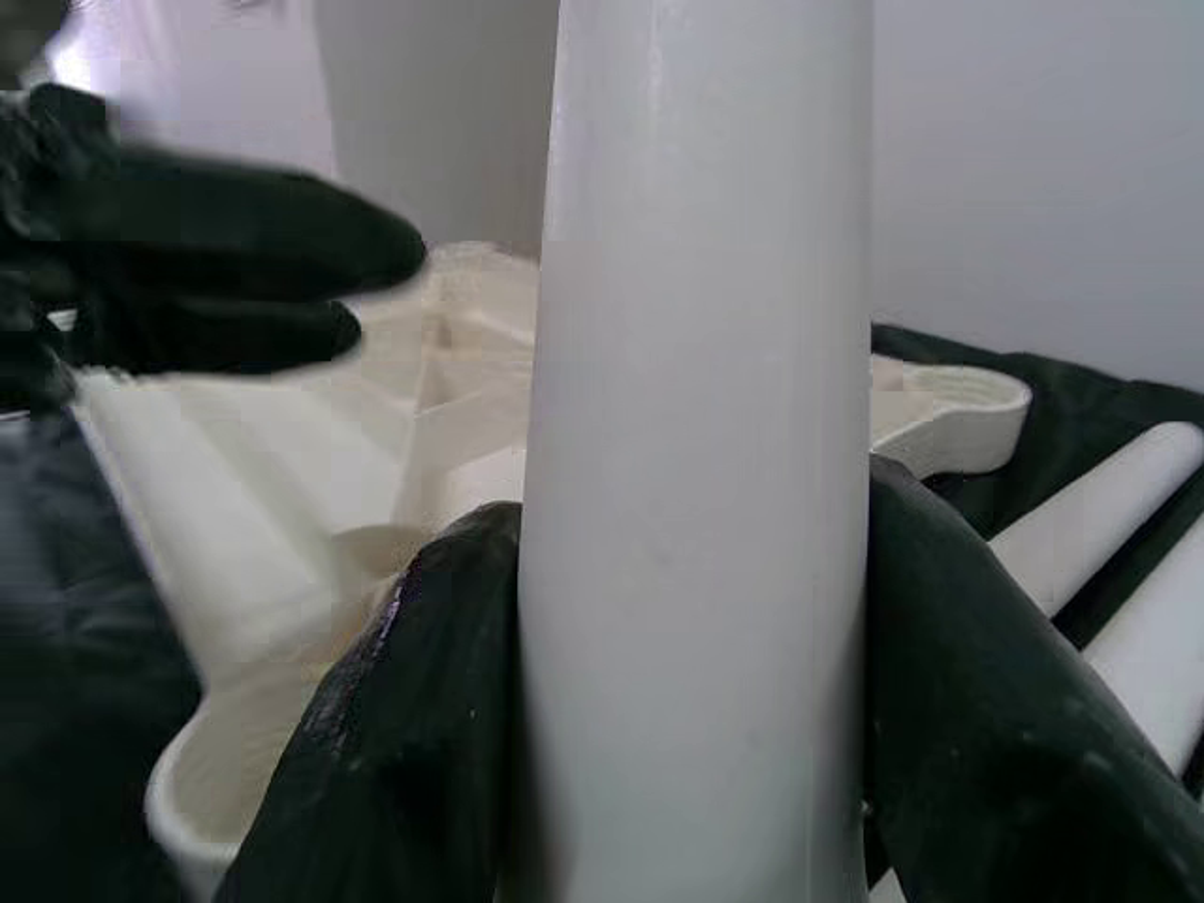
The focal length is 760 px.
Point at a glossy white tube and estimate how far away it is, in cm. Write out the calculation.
Position in the image: (697, 516)
Endpoints: (529, 449), (864, 453)
Size in the image = sqrt((864 - 529)^2 + (453 - 449)^2) = 335 px
Actual size: about 3.2 cm
Distance from the camera = focal length * actual size / size in the image = 760 * 3.2 / 335 = 7.3 cm
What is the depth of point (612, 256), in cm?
7.0
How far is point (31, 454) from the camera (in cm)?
43.3
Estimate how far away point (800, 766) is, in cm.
6.6
